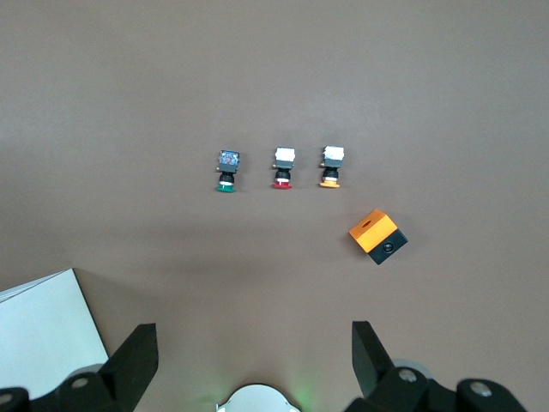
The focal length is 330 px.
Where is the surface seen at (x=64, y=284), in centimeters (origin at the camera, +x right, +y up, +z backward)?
(-42.5, -15.5, -66.0)

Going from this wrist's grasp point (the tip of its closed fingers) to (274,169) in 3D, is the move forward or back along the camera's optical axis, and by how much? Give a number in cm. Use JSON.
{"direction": "forward", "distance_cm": 49.8}

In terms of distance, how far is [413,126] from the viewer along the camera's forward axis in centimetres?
64.0

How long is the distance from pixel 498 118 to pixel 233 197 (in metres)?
0.54

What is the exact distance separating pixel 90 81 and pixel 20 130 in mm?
181

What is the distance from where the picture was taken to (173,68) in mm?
641

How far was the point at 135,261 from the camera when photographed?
0.70 metres

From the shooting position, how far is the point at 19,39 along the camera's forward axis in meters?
0.64

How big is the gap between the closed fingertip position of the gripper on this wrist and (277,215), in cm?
51.3

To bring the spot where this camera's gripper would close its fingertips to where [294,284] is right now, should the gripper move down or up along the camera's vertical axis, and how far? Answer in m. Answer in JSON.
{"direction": "down", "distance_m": 0.102}

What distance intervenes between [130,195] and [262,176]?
27.5 cm

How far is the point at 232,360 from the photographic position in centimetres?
72.5

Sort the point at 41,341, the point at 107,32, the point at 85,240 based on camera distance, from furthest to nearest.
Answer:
the point at 85,240, the point at 107,32, the point at 41,341

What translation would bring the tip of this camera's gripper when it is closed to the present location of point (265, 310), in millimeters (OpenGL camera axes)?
(-13, -159, -542)

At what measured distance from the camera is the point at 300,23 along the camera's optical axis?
2.034 ft

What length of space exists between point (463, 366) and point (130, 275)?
0.74 metres

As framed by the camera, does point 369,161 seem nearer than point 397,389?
No

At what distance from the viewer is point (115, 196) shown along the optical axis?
0.68 m

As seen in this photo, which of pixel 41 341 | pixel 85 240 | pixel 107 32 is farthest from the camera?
pixel 85 240

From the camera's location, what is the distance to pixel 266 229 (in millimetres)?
680

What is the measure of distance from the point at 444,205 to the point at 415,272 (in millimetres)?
148

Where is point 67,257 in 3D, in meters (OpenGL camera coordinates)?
(-0.446, -0.106, -0.702)

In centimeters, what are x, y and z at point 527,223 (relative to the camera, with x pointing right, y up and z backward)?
(50.3, -3.2, -66.0)

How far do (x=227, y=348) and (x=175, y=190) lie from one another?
1.184ft

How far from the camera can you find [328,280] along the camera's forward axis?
691mm

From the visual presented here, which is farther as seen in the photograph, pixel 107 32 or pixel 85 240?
pixel 85 240
